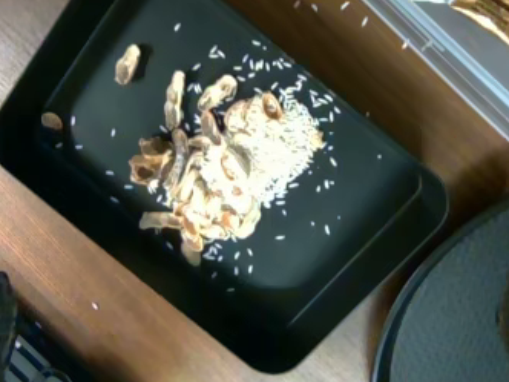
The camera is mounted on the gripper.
I'm about to grab the tray seen at (x=269, y=306). How wide is it (mm)? Leave out the unit.
186

Please, the length of the tray seen at (x=269, y=306) (mm)? Leave out the unit.
274

